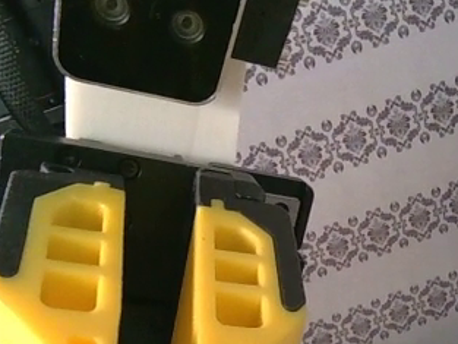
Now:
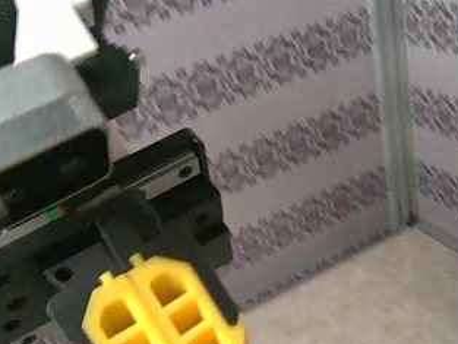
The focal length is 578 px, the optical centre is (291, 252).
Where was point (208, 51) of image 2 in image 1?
[357, 102]
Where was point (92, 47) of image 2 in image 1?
moved
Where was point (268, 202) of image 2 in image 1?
[422, 267]
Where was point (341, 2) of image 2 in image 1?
out of view
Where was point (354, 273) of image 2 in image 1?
out of view
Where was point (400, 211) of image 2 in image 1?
out of view
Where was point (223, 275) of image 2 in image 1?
out of view
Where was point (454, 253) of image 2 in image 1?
out of view
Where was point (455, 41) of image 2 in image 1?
out of view
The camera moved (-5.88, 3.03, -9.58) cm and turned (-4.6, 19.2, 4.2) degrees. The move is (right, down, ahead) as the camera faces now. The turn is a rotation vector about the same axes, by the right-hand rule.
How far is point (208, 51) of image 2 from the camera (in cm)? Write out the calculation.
Match in image 1: (357, 102)
Lens distortion: small
Without the rotation = (357, 102) rotated by (4.6, -19.2, -4.2) degrees = (146, 50)
Parallax in x = 146 − 208 = -62 px
Pixels from centre = 146 − 291 = -145 px
Depth = (focal length × move right − pixels from centre × move ahead) / parallax = (578 × (-5.88) − (-145) × (-9.58)) / (-62) = (-3398.64 − 1389.1) / (-62) = -4787.74 / (-62) = 77.2 cm
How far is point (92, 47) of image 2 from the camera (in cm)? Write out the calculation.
Match in image 1: it moved, so can't triangulate
Depth by eye ≈ 14.8 cm
